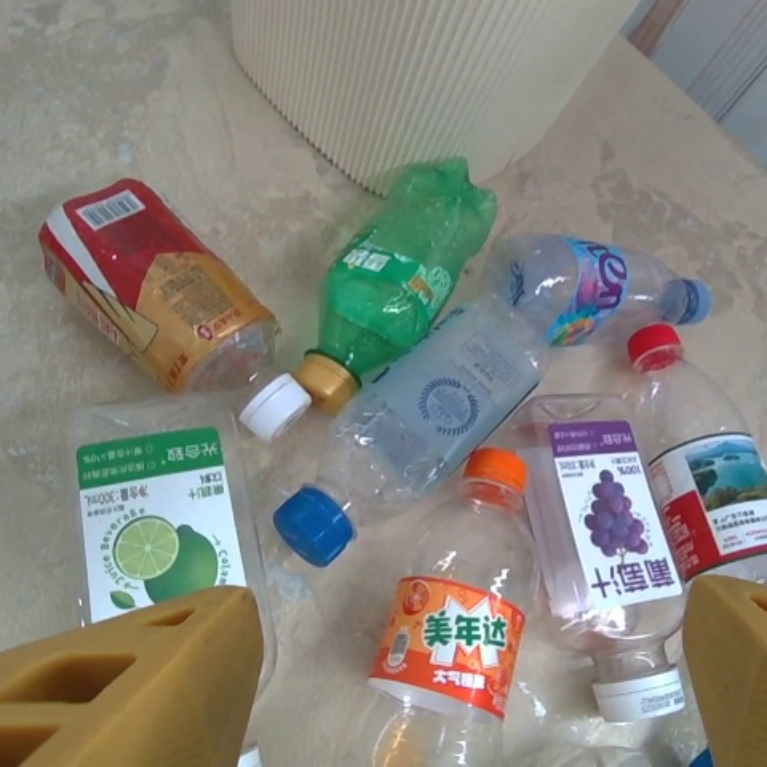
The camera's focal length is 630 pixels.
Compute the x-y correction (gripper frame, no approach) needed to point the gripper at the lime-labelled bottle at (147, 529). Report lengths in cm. Left 12.1 cm; down 8.2 cm.
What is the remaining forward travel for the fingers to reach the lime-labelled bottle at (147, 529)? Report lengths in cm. 11.6 cm.
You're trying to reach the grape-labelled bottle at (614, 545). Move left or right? Right.
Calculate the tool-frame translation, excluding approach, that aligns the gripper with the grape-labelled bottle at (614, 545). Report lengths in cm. Right 7.2 cm; down 13.4 cm.
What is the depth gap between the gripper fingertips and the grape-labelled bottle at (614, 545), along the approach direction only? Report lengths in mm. 169 mm.
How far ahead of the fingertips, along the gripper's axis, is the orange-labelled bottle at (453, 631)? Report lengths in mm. 104 mm.
